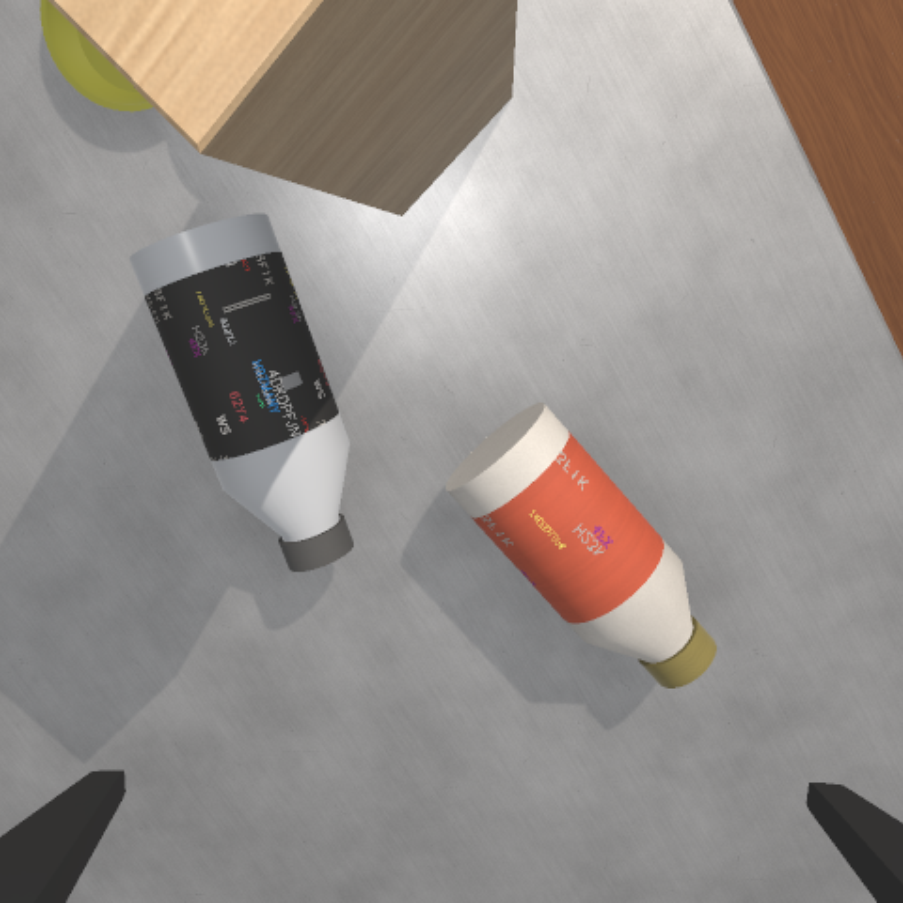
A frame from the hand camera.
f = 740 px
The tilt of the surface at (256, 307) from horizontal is 43°.
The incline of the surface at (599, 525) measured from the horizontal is 32°.
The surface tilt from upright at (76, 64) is 34°.
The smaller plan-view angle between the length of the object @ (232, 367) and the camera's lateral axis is 72°.
